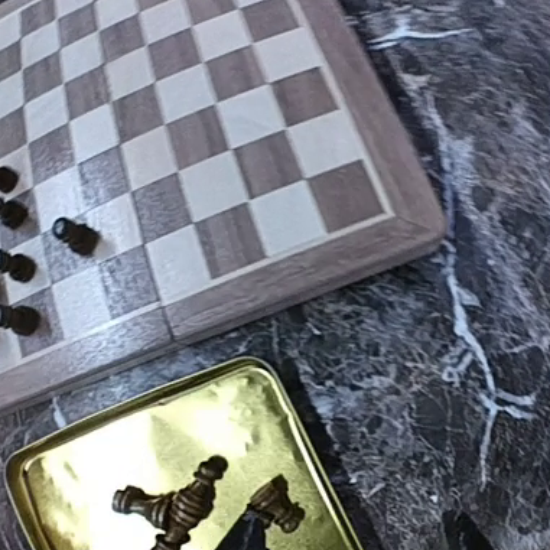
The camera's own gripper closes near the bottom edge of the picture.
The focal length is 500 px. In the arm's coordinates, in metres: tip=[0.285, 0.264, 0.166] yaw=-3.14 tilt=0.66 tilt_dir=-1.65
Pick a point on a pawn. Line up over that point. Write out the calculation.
Pawn: at (12, 211)
Spot straight below the gripper: (334, 449)
Gap right in the picture: about -0.178 m
Gap up in the picture: about 0.118 m
Picture right, in the arm's axes = (cos(yaw), sin(yaw)) = (cos(-3.14), sin(-3.14)) = (-1.000, -0.002)
Picture up, in the arm's axes = (-sin(yaw), cos(yaw)) = (0.002, -1.000)
Move = gap right * picture right + gap up * picture up = -0.178 * (-1.000, -0.002) + 0.118 * (0.002, -1.000) = (0.178, -0.118) m
New position = tip + move = (0.285, 0.264) + (0.178, -0.118) = (0.463, 0.146) m
Distance to move = sqrt(0.178^2 + (-0.118)^2) = 0.214 m
Already lined up (within 0.02 m)? 0.214 >= 0.02, so no
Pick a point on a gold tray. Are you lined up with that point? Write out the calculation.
Gold tray: at (230, 412)
Spot straight below the gripper: (334, 449)
Gap right in the picture: about -0.054 m
Gap up in the picture: about 0.019 m
Picture right, in the arm's axes = (cos(yaw), sin(yaw)) = (cos(-3.14), sin(-3.14)) = (-1.000, -0.002)
Picture up, in the arm's axes = (-sin(yaw), cos(yaw)) = (0.002, -1.000)
Move = gap right * picture right + gap up * picture up = -0.054 * (-1.000, -0.002) + 0.019 * (0.002, -1.000) = (0.054, -0.019) m
New position = tip + move = (0.285, 0.264) + (0.054, -0.019) = (0.339, 0.245) m
Distance to move = sqrt(0.054^2 + (-0.019)^2) = 0.057 m
Lined up (within 0.02 m)? 0.057 >= 0.02, so no
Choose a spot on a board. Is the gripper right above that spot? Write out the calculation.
Board: at (182, 94)
Spot straight below the gripper: (334, 449)
Gap right in the picture: about -0.085 m
Gap up in the picture: about 0.186 m
Picture right, in the arm's axes = (cos(yaw), sin(yaw)) = (cos(-3.14), sin(-3.14)) = (-1.000, -0.002)
Picture up, in the arm's axes = (-sin(yaw), cos(yaw)) = (0.002, -1.000)
Move = gap right * picture right + gap up * picture up = -0.085 * (-1.000, -0.002) + 0.186 * (0.002, -1.000) = (0.085, -0.186) m
New position = tip + move = (0.285, 0.264) + (0.085, -0.186) = (0.370, 0.078) m
Distance to move = sqrt(0.085^2 + (-0.186)^2) = 0.205 m
Lined up (within 0.02 m)? 0.205 >= 0.02, so no
